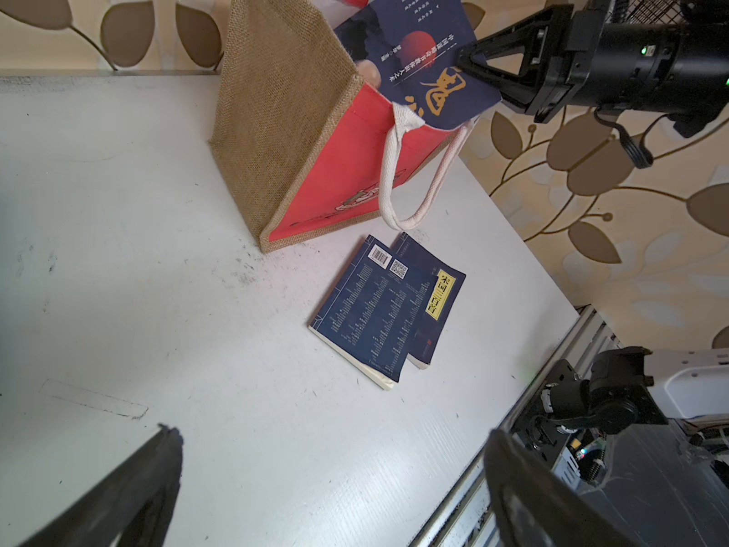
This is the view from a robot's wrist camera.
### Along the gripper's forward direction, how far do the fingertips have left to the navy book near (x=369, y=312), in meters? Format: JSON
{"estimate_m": 0.29}

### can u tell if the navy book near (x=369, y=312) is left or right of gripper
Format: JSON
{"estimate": "right"}

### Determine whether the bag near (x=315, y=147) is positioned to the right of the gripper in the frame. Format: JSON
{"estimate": false}

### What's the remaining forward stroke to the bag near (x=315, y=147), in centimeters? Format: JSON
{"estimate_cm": 25}

